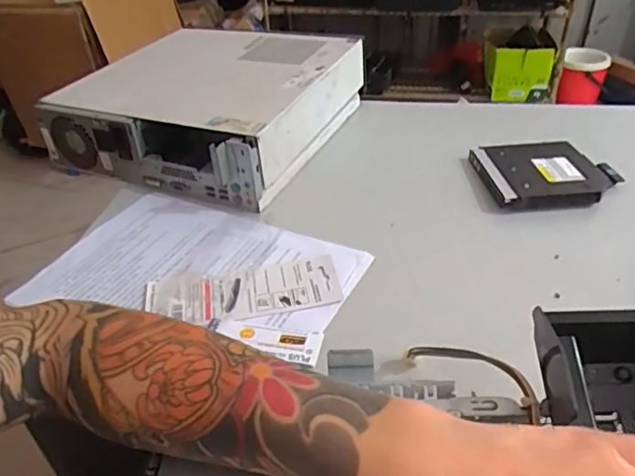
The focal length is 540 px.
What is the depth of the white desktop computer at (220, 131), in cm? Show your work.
Opposite edges: (37, 102), (347, 118)
Physical size ≈ 44.1 cm
Apparent size = √((347 − 37)² + (118 − 102)²) = 310 px
Distance from the camera = focal length × physical size ÷ apparent size = 540 × 44.1 ÷ 310 = 76.8 cm
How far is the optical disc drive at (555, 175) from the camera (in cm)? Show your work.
Opposite edges: (480, 179), (616, 170)
Physical size ≈ 16.1 cm
Apparent size = √((616 − 480)² + (179 − 170)²) = 136 px
Distance from the camera = focal length × physical size ÷ apparent size = 540 × 16.1 ÷ 136 = 63.9 cm
